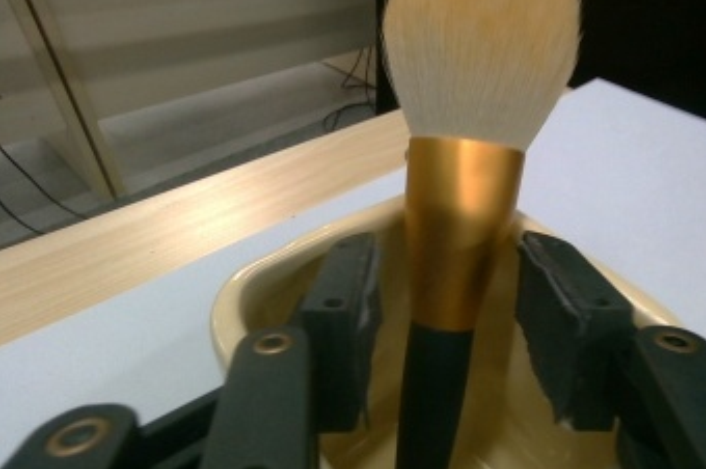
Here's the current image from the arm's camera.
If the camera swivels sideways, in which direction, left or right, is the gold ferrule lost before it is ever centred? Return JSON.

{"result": "left"}

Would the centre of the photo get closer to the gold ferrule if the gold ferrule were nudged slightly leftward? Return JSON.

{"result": "yes"}

